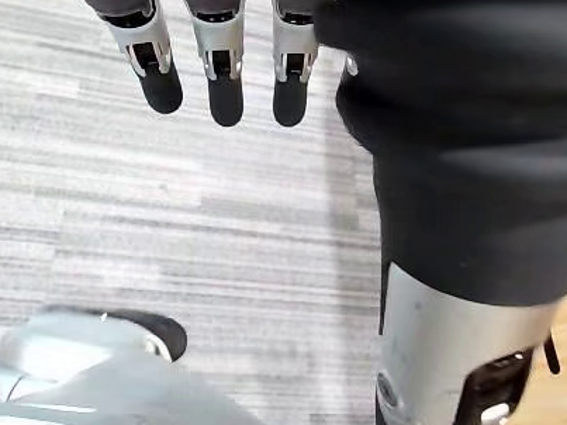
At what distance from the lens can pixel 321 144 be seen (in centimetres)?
81.7

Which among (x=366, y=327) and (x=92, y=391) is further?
(x=366, y=327)

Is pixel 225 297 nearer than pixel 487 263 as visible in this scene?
No

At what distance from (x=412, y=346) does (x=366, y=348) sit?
61.6 cm

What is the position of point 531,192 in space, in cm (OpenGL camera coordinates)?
(3.3, 0.3, -5.8)

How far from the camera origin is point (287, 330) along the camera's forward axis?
640mm

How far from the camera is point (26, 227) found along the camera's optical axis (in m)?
0.605

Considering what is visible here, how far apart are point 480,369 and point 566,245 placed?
2.9 centimetres

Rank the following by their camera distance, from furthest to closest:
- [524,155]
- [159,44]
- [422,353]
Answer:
[159,44], [422,353], [524,155]

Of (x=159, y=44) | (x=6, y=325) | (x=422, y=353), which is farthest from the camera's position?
(x=6, y=325)

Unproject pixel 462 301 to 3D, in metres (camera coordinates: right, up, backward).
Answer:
(0.030, -0.015, -0.072)

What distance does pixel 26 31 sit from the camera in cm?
75.5

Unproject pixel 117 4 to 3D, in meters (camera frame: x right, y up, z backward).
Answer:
(-0.045, 0.055, -0.114)

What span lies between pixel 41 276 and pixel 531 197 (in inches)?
25.52

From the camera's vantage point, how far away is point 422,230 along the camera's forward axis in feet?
0.228

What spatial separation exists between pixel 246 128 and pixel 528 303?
0.743 m

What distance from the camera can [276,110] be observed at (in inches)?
7.80

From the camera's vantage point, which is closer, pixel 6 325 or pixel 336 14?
pixel 336 14

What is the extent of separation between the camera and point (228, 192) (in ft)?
2.350

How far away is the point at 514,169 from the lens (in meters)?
0.057

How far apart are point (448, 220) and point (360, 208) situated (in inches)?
28.21

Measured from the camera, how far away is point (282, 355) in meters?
0.622

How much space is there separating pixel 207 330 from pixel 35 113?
45.1 cm
